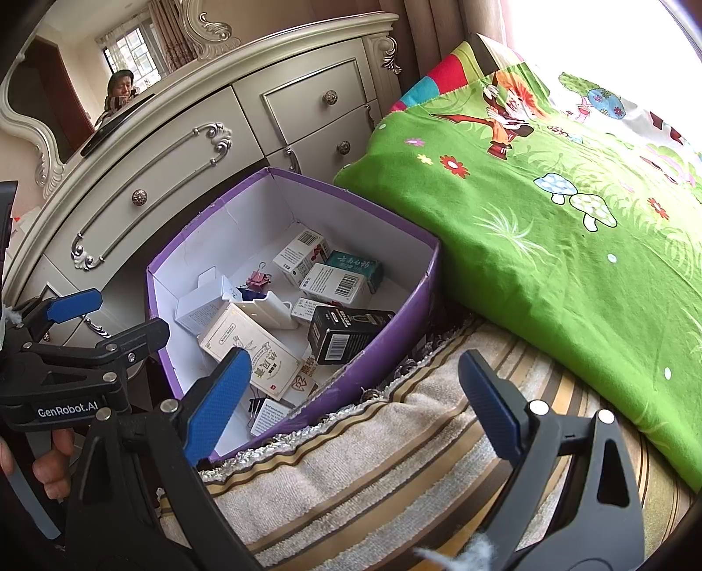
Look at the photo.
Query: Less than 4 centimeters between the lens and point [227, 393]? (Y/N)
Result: N
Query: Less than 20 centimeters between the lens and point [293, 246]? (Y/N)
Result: N
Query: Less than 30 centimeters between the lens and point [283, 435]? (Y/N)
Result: Y
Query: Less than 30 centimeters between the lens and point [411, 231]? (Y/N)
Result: Y
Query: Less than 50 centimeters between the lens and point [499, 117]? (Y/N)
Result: Y
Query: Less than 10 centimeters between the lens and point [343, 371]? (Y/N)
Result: N
